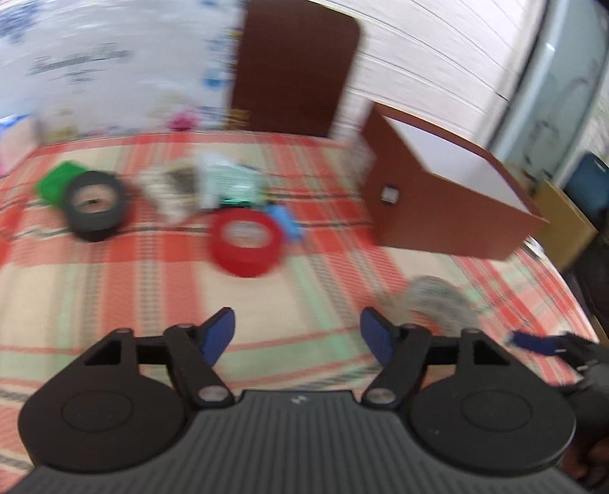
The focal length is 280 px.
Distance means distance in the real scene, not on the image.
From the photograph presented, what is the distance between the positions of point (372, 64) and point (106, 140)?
0.469 m

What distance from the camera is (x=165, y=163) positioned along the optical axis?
0.869 ft

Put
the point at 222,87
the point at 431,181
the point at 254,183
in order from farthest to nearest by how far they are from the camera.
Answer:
the point at 222,87 > the point at 254,183 > the point at 431,181

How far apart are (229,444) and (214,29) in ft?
1.447

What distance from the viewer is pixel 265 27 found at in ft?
1.060

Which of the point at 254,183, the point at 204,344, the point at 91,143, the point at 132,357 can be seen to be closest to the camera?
the point at 132,357

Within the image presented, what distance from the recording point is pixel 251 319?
206 millimetres

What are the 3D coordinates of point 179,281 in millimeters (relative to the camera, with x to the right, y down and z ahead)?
(-92, 28, 210)

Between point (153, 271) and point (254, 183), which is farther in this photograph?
point (254, 183)

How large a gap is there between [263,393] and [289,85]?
0.453 metres

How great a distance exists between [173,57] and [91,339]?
0.370 meters

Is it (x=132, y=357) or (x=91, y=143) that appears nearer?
(x=132, y=357)

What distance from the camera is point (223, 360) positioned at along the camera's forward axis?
17.6 centimetres

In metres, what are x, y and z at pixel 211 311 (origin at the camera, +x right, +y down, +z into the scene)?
(-0.063, 0.048, 0.201)

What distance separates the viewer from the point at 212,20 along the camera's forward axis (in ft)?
0.953

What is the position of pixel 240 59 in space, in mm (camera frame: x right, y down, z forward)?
(-81, -276, 350)

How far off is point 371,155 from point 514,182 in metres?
0.283

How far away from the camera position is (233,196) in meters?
0.264

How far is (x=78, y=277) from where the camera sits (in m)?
0.180

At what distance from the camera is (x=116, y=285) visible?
0.618 ft

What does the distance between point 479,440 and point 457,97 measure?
2.416 ft

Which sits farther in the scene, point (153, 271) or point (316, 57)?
point (316, 57)

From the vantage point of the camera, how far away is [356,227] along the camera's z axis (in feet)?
1.058
